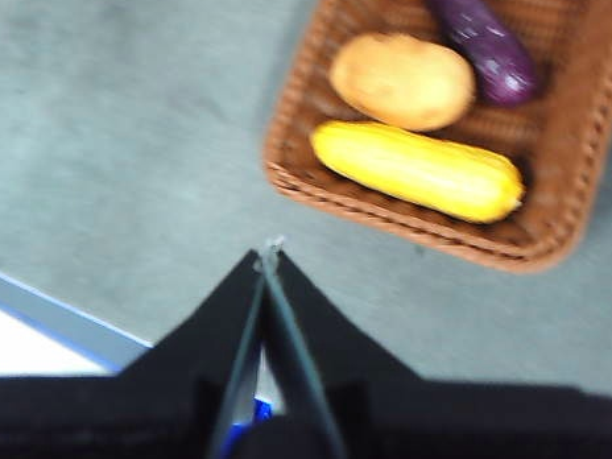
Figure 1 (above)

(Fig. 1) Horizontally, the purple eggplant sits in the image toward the right.
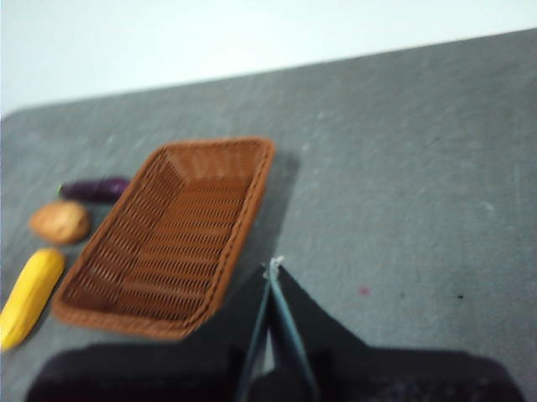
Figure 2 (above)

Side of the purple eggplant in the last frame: left.
